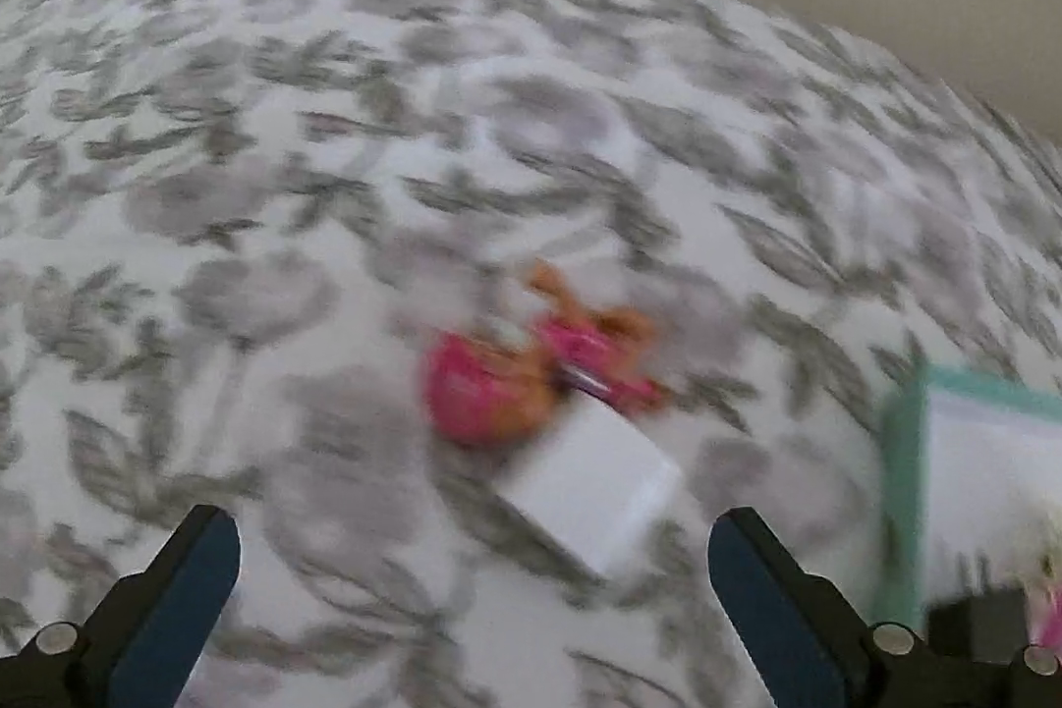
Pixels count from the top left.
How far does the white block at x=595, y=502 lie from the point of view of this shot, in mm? 164 mm
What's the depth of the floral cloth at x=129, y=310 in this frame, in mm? 225 mm
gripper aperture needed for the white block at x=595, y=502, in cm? 4.3 cm
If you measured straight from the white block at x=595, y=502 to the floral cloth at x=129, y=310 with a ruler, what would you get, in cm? 19.8 cm
